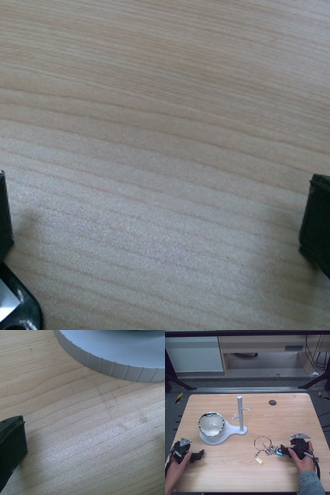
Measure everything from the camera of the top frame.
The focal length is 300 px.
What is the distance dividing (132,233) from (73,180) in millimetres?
28

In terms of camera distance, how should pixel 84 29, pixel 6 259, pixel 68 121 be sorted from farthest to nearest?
pixel 84 29, pixel 68 121, pixel 6 259

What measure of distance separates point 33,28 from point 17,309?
0.396ft

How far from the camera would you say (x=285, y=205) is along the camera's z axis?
0.108m

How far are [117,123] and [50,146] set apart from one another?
2.7 cm

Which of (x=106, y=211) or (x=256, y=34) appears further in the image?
(x=256, y=34)

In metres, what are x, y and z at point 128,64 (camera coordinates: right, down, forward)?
(-0.016, -0.044, 0.130)

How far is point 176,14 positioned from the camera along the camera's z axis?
0.147 metres

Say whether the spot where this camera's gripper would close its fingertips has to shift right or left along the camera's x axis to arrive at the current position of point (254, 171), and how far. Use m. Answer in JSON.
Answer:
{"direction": "right", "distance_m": 0.037}

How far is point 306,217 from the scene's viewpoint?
0.284 feet

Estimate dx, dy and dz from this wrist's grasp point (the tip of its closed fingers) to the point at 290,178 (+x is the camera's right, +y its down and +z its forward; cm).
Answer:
(5.0, -0.2, 0.1)

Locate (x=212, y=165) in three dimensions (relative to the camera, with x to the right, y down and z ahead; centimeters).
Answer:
(1.7, 0.0, 11.2)

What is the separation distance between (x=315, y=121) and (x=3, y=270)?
124mm

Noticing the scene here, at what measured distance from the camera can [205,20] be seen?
147 millimetres

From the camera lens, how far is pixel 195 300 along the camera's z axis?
0.091 meters

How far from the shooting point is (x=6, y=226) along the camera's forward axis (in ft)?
0.250

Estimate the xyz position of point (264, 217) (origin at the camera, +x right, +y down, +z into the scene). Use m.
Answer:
(0.033, 0.018, 0.105)

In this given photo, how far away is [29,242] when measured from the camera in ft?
0.301

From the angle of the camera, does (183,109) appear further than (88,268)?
Yes

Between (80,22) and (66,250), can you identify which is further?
(80,22)

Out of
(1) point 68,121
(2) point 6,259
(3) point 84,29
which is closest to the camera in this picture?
(2) point 6,259

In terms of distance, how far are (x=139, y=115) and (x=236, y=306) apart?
0.074 m

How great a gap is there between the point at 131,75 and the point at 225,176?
0.058 meters

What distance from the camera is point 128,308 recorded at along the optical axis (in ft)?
0.286

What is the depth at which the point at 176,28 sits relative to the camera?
143 mm

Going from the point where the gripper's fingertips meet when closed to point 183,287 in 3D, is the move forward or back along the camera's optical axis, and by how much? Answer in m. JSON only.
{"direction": "back", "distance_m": 0.021}

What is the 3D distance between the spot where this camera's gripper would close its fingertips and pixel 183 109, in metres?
0.032
